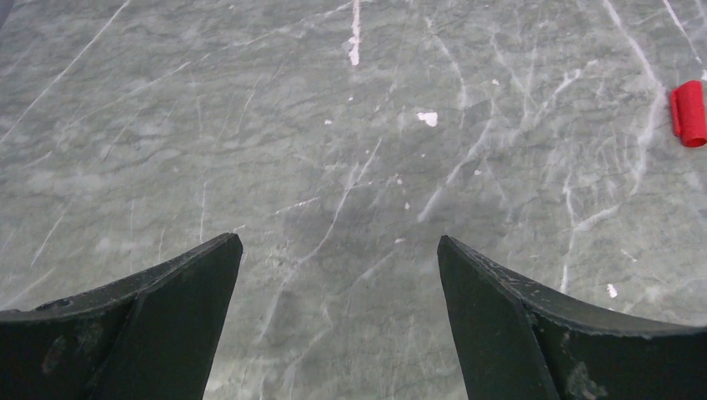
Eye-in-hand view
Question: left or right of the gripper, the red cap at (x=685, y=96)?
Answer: It's right for the red cap at (x=685, y=96).

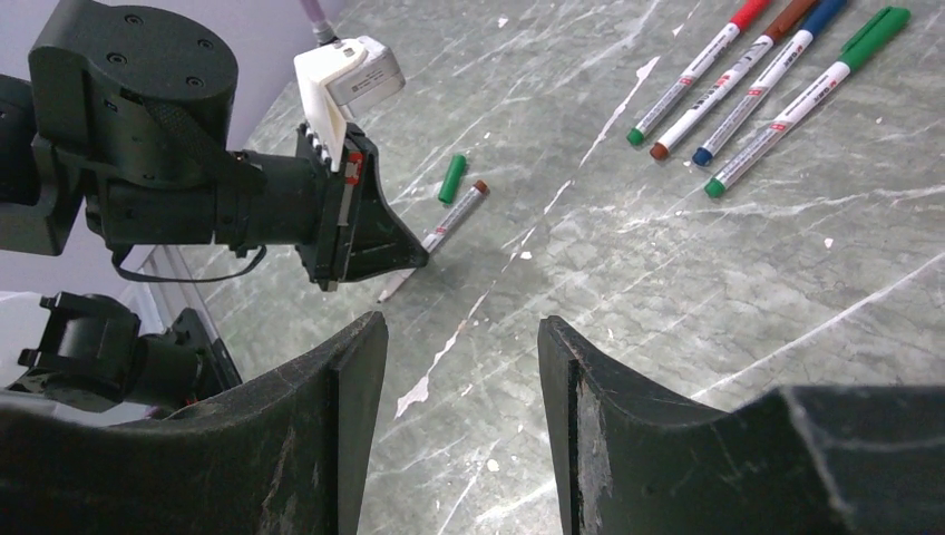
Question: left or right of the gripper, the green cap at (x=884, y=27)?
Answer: It's right for the green cap at (x=884, y=27).

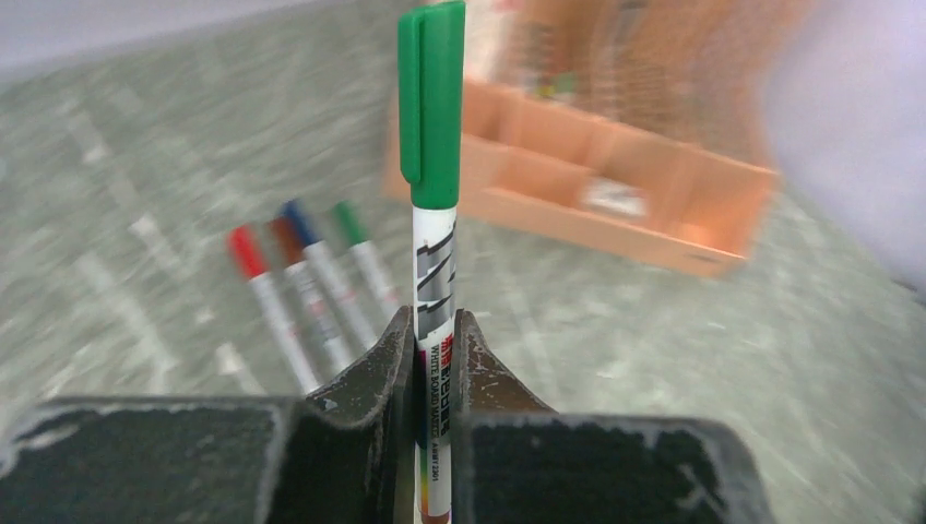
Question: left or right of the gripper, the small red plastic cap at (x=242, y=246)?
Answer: It's left for the small red plastic cap at (x=242, y=246).

